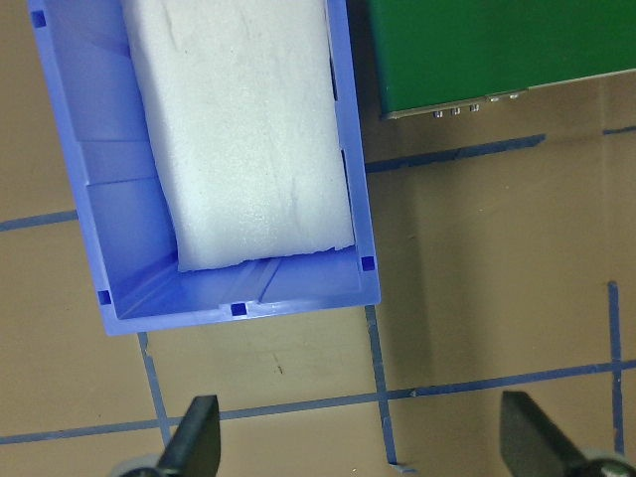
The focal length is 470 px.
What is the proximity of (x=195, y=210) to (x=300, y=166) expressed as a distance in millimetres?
106

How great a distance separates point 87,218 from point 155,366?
0.767 feet

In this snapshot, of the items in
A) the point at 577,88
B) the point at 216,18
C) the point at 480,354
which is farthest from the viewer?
the point at 480,354

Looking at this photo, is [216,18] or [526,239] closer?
[216,18]

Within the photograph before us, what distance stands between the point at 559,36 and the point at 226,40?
0.27 meters

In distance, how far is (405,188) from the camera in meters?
0.45

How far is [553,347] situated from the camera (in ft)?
1.59

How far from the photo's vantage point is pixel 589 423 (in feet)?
1.65

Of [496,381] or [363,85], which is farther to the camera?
[496,381]

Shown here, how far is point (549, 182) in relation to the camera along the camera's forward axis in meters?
0.45

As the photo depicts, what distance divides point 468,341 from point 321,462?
0.711ft

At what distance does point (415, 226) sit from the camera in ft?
1.51

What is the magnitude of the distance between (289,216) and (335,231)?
0.04 meters

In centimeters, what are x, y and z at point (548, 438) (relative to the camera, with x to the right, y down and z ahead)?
(5.3, 4.8, 11.1)

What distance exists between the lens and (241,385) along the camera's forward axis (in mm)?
506

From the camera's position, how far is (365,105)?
43.5 cm

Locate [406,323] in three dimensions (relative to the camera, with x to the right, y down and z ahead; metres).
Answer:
(0.084, 0.088, 0.484)

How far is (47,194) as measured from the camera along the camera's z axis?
1.530 feet

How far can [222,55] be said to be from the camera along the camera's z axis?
39.7 centimetres

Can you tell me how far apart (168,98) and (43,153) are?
15.5 centimetres

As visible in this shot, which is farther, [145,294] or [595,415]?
[595,415]

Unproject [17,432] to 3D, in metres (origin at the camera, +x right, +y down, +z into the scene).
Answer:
(-0.357, 0.224, 0.532)

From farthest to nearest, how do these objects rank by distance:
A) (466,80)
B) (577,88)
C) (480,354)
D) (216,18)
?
(480,354) → (577,88) → (216,18) → (466,80)
